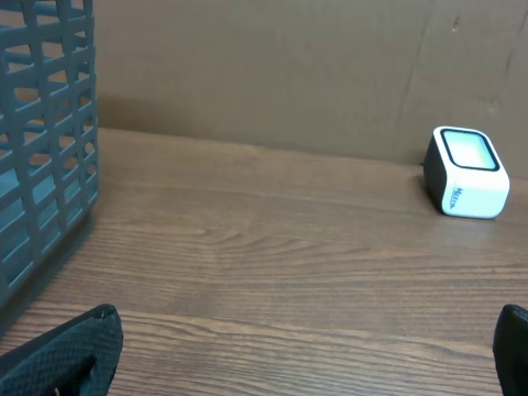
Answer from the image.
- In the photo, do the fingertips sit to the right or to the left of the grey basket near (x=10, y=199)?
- right
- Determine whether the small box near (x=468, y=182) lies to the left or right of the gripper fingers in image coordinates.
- right
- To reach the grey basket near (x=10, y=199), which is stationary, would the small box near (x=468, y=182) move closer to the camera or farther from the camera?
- closer
